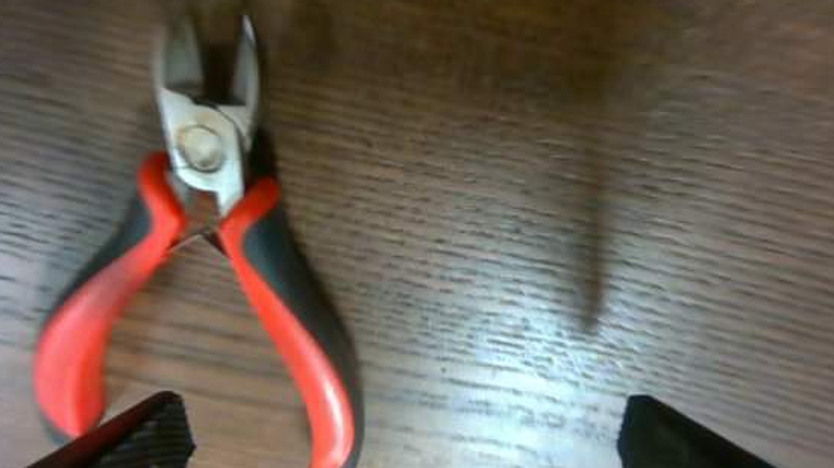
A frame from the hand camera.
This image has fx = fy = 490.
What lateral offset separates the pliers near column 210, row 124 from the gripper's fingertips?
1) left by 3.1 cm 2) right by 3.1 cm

1

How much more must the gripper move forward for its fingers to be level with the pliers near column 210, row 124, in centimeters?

1.0 cm

